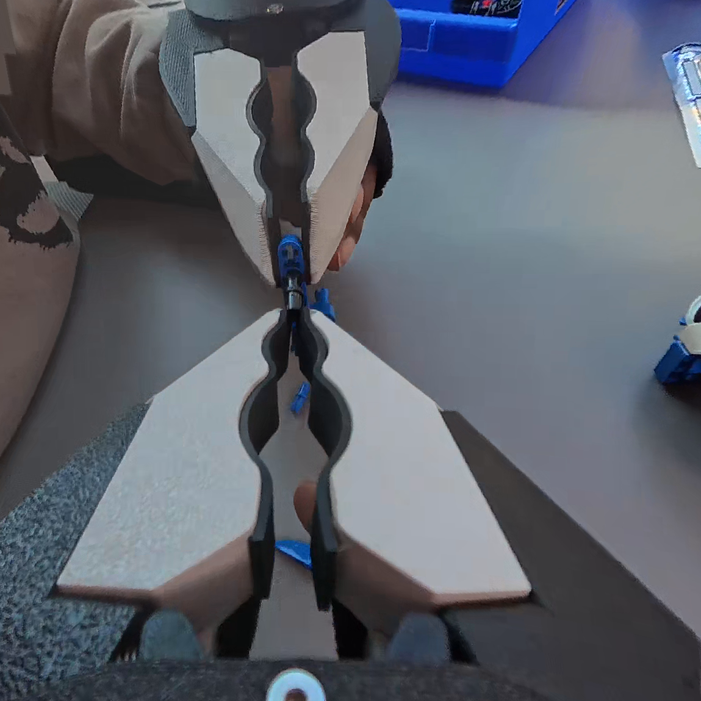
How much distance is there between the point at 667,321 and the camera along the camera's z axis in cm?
26.0

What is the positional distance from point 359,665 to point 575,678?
25mm

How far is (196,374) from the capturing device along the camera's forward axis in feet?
0.332

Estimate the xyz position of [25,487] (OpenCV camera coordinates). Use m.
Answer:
(-0.152, 0.064, 0.211)

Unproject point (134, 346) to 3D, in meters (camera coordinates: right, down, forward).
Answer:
(-0.122, -0.002, 0.262)

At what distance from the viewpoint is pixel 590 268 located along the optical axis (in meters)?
0.286

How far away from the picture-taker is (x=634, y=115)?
380 millimetres

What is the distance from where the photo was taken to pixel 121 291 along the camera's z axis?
0.291 m

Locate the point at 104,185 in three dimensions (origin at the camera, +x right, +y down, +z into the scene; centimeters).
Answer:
(-19.3, -12.8, 36.4)

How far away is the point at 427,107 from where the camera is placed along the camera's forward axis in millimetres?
408

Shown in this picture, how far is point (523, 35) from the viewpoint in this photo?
1.273ft

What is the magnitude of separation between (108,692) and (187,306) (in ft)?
0.824

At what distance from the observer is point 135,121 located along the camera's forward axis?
30.7 cm

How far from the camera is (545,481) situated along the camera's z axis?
21.0 centimetres
